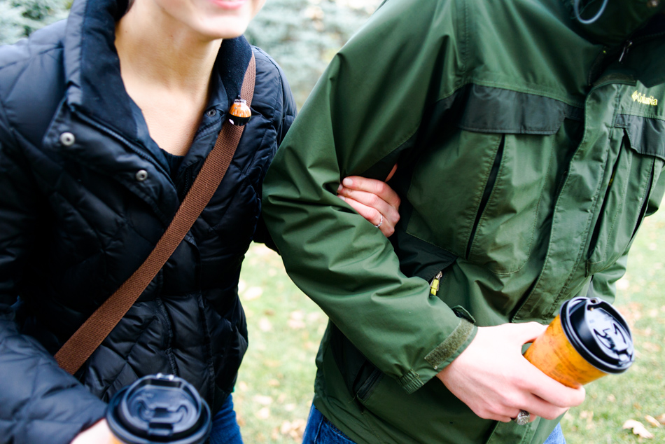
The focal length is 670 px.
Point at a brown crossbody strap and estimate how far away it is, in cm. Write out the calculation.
Location: (162, 250)
Endpoints: (69, 370), (254, 59)
Size in pixels = √((254 - 69)² + (370 - 59)²) = 362 px
True size ≈ 42.4 cm
Depth = focal length · true size / size in pixels = 670 · 42.4 / 362 = 78.5 cm
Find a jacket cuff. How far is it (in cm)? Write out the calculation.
Location: (440, 356)
Endpoints: (404, 389), (474, 325)
Size in pixels = √((474 - 404)² + (389 - 325)²) = 95 px
True size ≈ 10.5 cm
Depth = focal length · true size / size in pixels = 670 · 10.5 / 95 = 74.1 cm
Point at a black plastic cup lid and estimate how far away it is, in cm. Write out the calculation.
Location: (159, 412)
Endpoints: (106, 411), (208, 414)
Size in pixels = √((208 - 106)² + (414 - 411)²) = 102 px
True size ≈ 9.2 cm
Depth = focal length · true size / size in pixels = 670 · 9.2 / 102 = 60.4 cm
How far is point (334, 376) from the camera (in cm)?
87.6
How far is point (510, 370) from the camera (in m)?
0.716
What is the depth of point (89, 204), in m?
0.730
